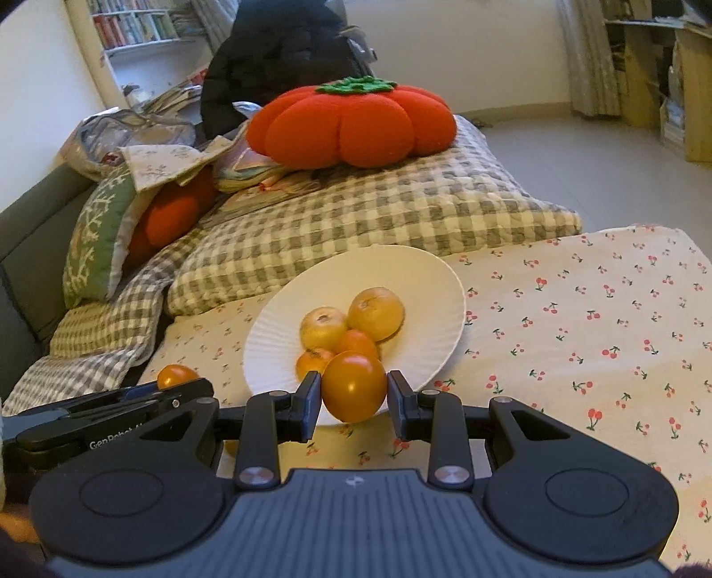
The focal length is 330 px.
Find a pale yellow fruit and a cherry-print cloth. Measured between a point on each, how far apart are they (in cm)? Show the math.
Pale yellow fruit: pixel (377, 311), depth ≈ 28.8 cm
Cherry-print cloth: pixel (594, 330), depth ≈ 24.1 cm
Offset across the image ≈ 19.8 cm
Depth offset = 28.8 - 24.1 = 4.7 cm
Total distance = √(offset across the image² + depth offset²) = √(19.8² + 4.7²) = 20.4 cm
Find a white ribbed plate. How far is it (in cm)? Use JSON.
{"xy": [428, 287], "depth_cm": 30.4}
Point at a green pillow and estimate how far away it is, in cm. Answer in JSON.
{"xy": [110, 215], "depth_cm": 49.2}
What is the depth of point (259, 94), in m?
0.992
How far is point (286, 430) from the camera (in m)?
0.096
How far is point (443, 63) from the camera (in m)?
1.675
